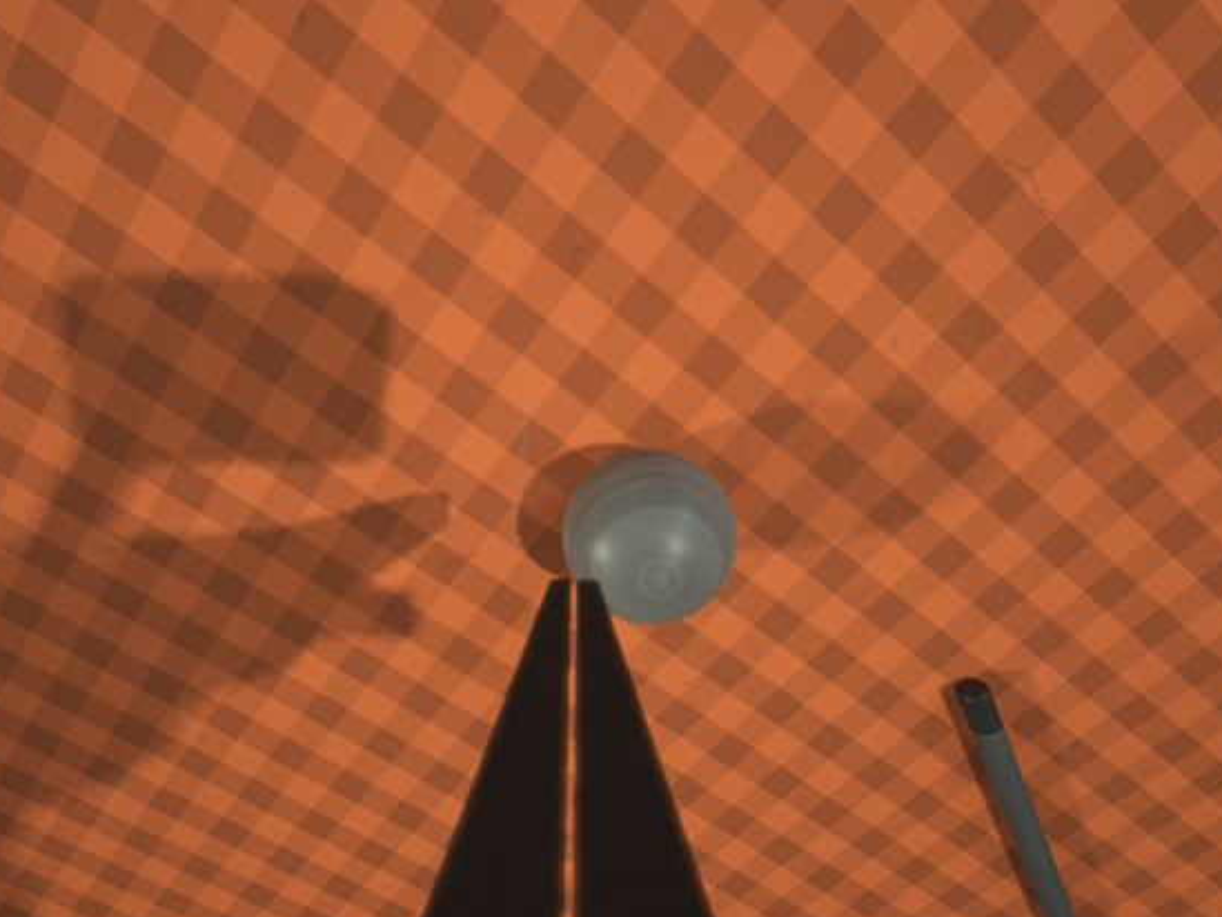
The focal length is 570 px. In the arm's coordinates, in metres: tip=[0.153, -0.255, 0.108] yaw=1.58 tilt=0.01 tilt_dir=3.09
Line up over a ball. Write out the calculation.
Ball: pixel (651, 535)
Where the gripper would land: (575, 452)
Offset right in the image ≈ 0.015 m
Offset up in the image ≈ -0.004 m
Image right, in the arm's axes = (cos(yaw), sin(yaw)) = (cos(1.58), sin(1.58)) = (-0.009, 1.000)
Image up, in the arm's axes = (-sin(yaw), cos(yaw)) = (-1.000, -0.009)
Move = offset right × image right + offset up × image up = 0.015 × (-0.009, 1.000) + (-0.004) × (-1.000, -0.009) = (0.004, 0.015) m
New position = tip + move = (0.153, -0.255) + (0.004, 0.015) = (0.157, -0.240) m
Length of the move = √(0.004² + 0.015²) = 0.016 m
Lined up before the move (within 0.02 m)? 0.016 < 0.02, so yes
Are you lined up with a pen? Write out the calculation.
Pen: pixel (1020, 813)
Where the gripper would land: (575, 452)
Offset right in the image ≈ 0.140 m
Offset up in the image ≈ -0.112 m
Image right, in the arm's axes = (cos(yaw), sin(yaw)) = (cos(1.58), sin(1.58)) = (-0.009, 1.000)
Image up, in the arm's axes = (-sin(yaw), cos(yaw)) = (-1.000, -0.009)
Move = offset right × image right + offset up × image up = 0.140 × (-0.009, 1.000) + (-0.112) × (-1.000, -0.009) = (0.111, 0.141) m
New position = tip + move = (0.153, -0.255) + (0.111, 0.141) = (0.264, -0.114) m
Length of the move = √(0.111² + 0.141²) = 0.179 m
Lined up (within 0.02 m)? 0.179 ≥ 0.02, so no
